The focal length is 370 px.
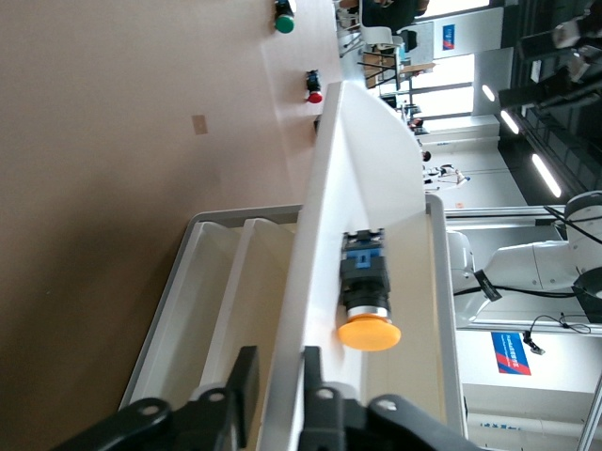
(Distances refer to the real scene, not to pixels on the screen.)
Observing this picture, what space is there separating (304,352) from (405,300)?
0.194 meters

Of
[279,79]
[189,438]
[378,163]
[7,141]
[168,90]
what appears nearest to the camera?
[189,438]

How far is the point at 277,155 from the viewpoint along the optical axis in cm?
72.2

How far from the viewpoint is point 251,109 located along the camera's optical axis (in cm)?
61.5

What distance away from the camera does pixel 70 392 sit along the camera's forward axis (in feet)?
0.926

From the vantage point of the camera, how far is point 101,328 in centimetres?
31.1

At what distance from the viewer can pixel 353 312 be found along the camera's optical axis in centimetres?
23.6

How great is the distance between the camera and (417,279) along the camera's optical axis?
33.1 cm

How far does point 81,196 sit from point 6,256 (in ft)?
0.240

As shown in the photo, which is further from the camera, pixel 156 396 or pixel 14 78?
pixel 156 396

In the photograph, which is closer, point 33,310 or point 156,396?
point 33,310

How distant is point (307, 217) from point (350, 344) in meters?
0.098

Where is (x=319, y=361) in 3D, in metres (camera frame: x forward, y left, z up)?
(0.145, -0.006, -0.053)

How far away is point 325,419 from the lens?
4.07 inches

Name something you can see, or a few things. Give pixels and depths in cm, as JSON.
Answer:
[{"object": "wall", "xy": [319, 235], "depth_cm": 19.8}, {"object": "button", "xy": [367, 301], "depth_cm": 23.6}]

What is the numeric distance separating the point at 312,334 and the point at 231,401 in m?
0.081

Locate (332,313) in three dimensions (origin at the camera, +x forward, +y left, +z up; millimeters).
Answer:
(232, -18, -53)

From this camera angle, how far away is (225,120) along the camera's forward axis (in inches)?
20.67
